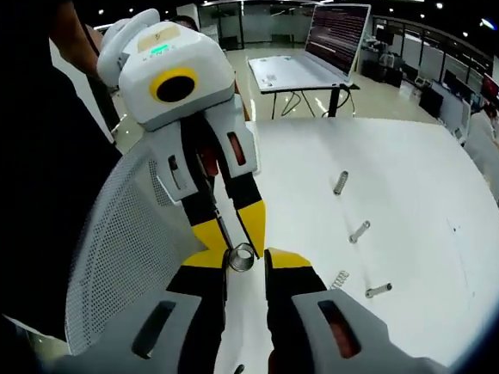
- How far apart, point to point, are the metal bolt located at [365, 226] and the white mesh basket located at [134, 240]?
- Around 34.0 centimeters, point to point.
